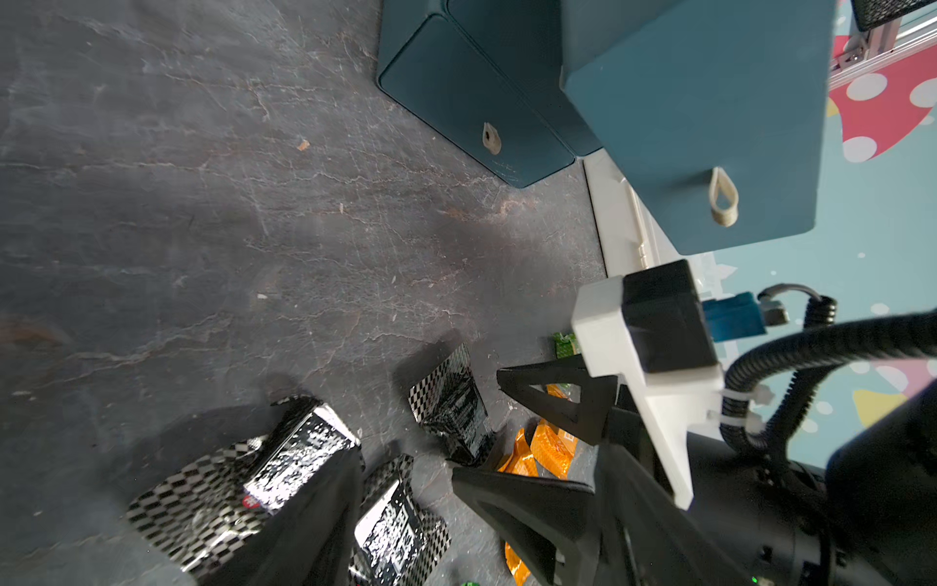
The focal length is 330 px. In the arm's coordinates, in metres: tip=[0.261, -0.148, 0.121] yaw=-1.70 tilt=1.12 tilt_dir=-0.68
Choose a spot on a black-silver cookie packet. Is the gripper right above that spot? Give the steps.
Black-silver cookie packet: pixel (447, 406)
Where the gripper would land: (311, 454)
Gap right in the picture ≈ 0.074 m
Gap up in the picture ≈ 0.025 m
Picture right, in the arm's axes = (cos(yaw), sin(yaw)) = (cos(-1.70), sin(-1.70)) = (-0.129, -0.992)
Picture up, in the arm's axes = (-sin(yaw), cos(yaw)) = (0.992, -0.129)
Move = gap right * picture right + gap up * picture up = 0.074 * (-0.129, -0.992) + 0.025 * (0.992, -0.129) = (0.015, -0.077) m
Goal = tip + move = (0.261, -0.148) + (0.015, -0.077) = (0.276, -0.225) m
Length of the move = sqrt(0.015^2 + (-0.077)^2) = 0.078 m
Lined up (within 0.02 m)? 0.078 >= 0.02, so no
